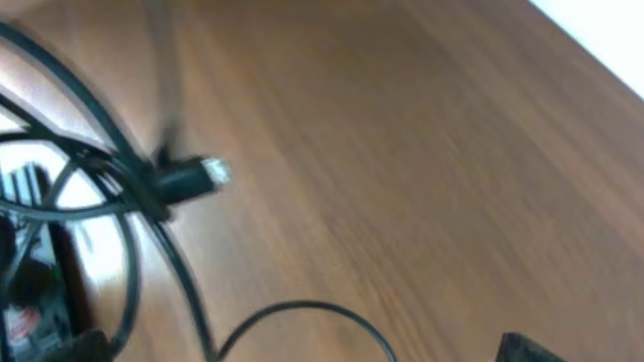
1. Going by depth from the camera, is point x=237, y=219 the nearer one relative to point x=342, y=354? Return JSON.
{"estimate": false}
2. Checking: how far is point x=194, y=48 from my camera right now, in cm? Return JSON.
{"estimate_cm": 72.0}
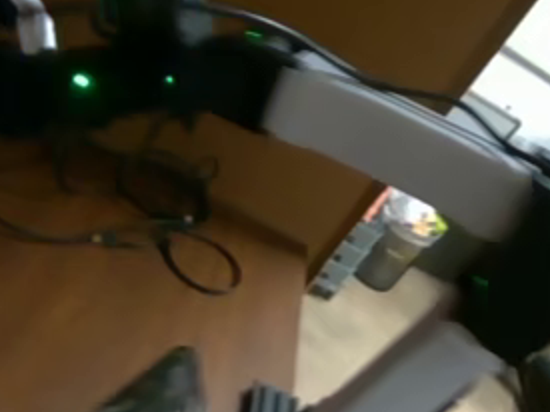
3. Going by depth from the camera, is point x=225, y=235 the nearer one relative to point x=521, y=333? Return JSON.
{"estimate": false}
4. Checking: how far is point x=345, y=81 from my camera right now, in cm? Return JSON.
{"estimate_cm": 43.8}
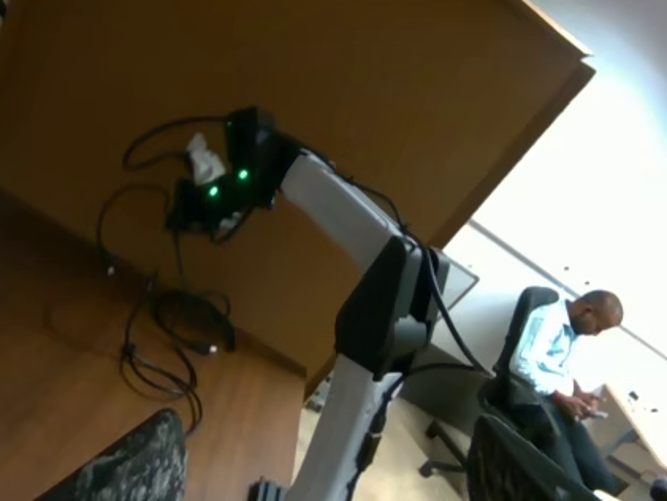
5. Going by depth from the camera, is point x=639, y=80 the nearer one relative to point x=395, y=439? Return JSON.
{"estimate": true}
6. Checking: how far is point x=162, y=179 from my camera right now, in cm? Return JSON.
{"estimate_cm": 97.0}
